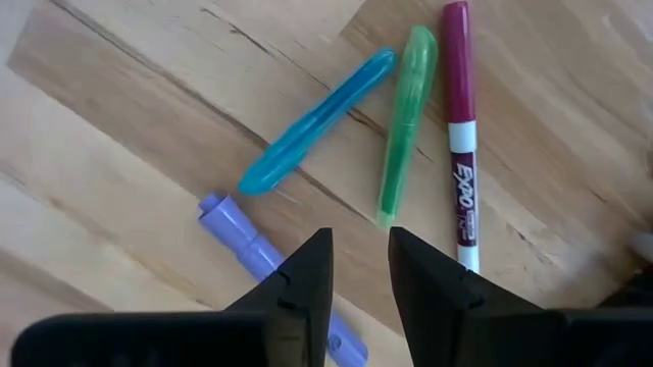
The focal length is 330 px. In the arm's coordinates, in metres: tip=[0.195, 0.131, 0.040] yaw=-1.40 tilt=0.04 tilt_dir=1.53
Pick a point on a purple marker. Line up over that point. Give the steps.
Purple marker: pixel (242, 237)
Where the gripper would land: (357, 183)
Error right in the image ≈ -0.054 m
Error up in the image ≈ -0.022 m
Image right, in the arm's axes = (cos(yaw), sin(yaw)) = (cos(-1.40), sin(-1.40)) = (0.170, -0.985)
Image up, in the arm's axes = (-sin(yaw), cos(yaw)) = (0.985, 0.170)
Move = error right · image right + error up · image up = -0.054 · (0.170, -0.985) + (-0.022) · (0.985, 0.170) = (-0.031, 0.049) m
New position = tip + move = (0.195, 0.131) + (-0.031, 0.049) = (0.164, 0.180) m
Length of the move = √((-0.031)² + 0.049²) = 0.058 m
Lined up already (within 0.02 m)? 0.058 ≥ 0.02, so no
